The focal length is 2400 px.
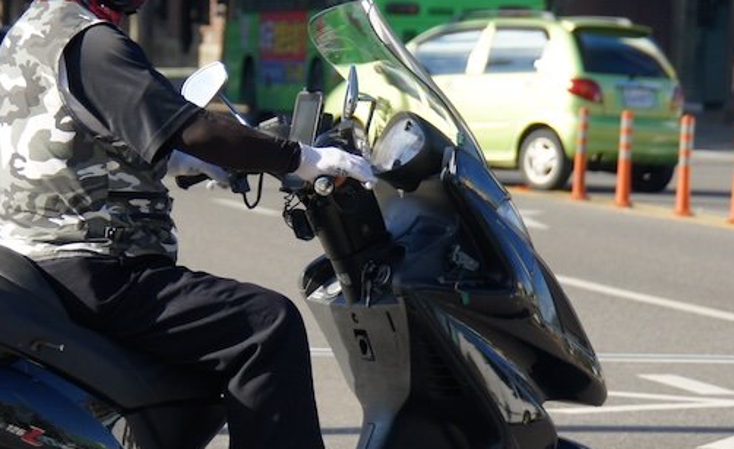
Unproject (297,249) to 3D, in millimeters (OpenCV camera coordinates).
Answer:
(-498, 178, 17214)

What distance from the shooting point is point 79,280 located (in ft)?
17.1

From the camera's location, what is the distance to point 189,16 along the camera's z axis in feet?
202

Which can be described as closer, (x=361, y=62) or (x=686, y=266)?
(x=361, y=62)

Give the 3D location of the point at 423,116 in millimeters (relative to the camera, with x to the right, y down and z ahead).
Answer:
(135, -259, 5764)

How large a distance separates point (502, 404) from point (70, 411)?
1.10 meters

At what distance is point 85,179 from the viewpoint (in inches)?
207

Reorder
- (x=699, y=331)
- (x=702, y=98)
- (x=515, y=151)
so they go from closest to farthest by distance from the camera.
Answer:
(x=699, y=331), (x=515, y=151), (x=702, y=98)

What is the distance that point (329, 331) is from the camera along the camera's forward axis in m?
5.81

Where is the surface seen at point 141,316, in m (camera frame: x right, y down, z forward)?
(-0.49, 0.20, 5.21)

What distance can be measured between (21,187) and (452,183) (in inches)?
39.7

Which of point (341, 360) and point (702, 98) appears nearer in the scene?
point (341, 360)

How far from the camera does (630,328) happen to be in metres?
13.6

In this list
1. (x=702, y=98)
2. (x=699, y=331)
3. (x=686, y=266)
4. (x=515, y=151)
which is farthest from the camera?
(x=702, y=98)

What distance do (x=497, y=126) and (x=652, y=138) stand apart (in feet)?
5.44

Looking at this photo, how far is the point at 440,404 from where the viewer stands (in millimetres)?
5745

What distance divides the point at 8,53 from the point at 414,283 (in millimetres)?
1075

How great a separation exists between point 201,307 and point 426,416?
30.7 inches

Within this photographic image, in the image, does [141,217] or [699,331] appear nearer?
[141,217]

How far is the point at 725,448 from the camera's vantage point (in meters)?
9.67

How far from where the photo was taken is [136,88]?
514 cm

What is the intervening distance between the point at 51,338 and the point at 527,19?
20.1m

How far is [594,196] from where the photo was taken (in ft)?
77.8
